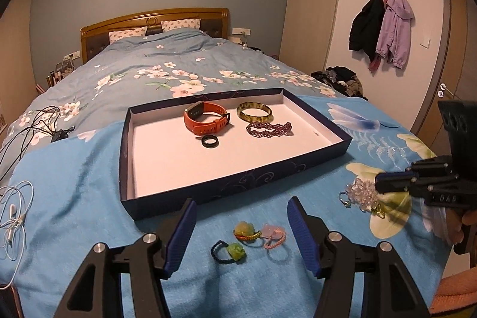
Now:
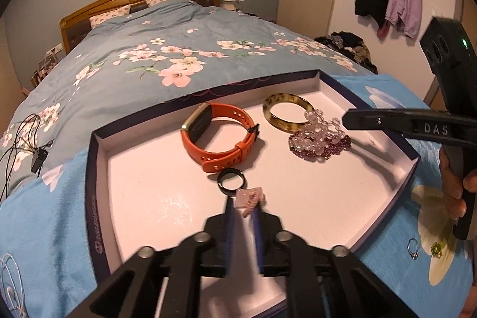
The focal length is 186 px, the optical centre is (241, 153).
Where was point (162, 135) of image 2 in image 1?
[172, 118]
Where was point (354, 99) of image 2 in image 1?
[307, 107]
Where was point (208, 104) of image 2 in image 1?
[202, 102]
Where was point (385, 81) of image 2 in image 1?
[354, 102]
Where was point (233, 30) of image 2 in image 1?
[236, 62]
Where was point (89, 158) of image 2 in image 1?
[126, 121]
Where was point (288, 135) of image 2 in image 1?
[249, 123]
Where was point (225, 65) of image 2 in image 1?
[222, 89]
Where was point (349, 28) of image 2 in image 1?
[344, 63]
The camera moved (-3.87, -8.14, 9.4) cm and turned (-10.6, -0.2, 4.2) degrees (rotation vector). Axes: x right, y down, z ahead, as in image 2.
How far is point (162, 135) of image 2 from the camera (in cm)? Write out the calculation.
Match in image 1: (172, 118)
Lens distortion: too large to triangulate
Depth: about 17.5 cm
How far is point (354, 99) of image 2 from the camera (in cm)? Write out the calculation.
Match in image 1: (307, 107)
Lens distortion: too large to triangulate
Depth: about 20.3 cm
